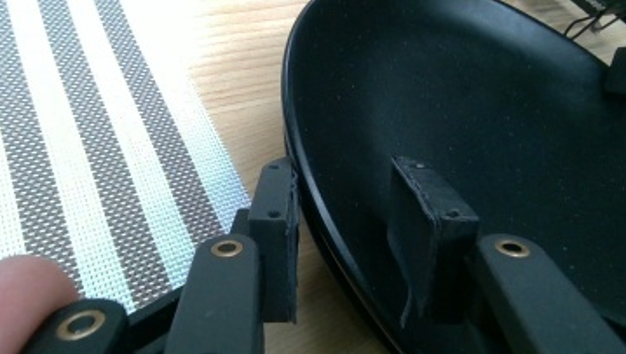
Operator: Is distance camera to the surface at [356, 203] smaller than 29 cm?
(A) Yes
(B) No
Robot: A
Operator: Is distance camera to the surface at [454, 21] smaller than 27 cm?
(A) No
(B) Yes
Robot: B
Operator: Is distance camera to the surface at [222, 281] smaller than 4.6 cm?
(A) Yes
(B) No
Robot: B
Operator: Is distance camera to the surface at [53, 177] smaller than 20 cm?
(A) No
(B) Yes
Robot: B
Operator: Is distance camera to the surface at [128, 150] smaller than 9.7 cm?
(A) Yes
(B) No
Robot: B
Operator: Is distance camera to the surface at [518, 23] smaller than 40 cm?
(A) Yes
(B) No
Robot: A
